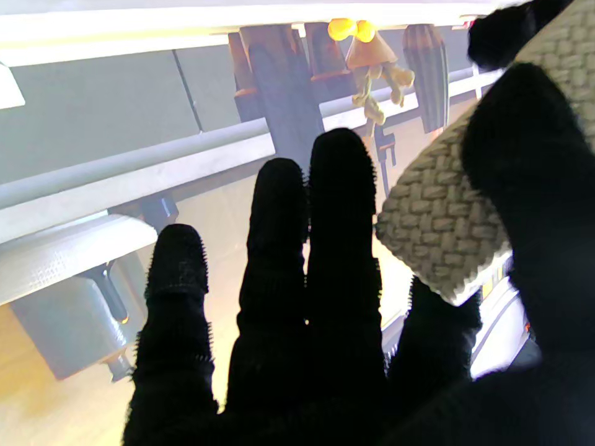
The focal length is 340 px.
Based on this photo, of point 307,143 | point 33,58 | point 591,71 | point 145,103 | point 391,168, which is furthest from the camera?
point 391,168

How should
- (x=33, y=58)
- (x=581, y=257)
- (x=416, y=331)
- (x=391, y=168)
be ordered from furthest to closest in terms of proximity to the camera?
(x=391, y=168) > (x=33, y=58) > (x=416, y=331) > (x=581, y=257)

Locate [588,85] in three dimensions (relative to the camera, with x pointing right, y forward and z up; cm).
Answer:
(7.2, 7.8, 3.4)

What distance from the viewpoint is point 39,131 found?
0.302m

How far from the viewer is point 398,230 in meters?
0.093

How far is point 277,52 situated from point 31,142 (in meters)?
0.275

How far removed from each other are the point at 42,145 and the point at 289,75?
0.277 meters

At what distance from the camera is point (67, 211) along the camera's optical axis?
0.318 metres

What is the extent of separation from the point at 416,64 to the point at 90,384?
0.651 m

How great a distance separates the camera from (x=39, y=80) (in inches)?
11.79

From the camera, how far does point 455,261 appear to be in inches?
3.32

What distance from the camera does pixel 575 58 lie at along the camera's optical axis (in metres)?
0.081

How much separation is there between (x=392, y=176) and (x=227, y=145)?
30.3 cm

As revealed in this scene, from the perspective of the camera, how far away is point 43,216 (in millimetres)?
309

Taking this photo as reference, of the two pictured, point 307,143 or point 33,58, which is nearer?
point 33,58

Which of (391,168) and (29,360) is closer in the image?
(29,360)

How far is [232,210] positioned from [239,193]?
22mm

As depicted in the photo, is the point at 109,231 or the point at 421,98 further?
the point at 421,98

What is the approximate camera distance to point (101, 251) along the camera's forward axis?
336mm

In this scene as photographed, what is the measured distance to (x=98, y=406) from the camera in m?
0.349

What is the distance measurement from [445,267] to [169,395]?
0.082m

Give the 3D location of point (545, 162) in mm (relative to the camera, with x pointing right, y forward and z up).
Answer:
(43, 55, 10)

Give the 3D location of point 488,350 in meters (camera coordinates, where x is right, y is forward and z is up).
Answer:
(0.560, 0.946, -0.374)
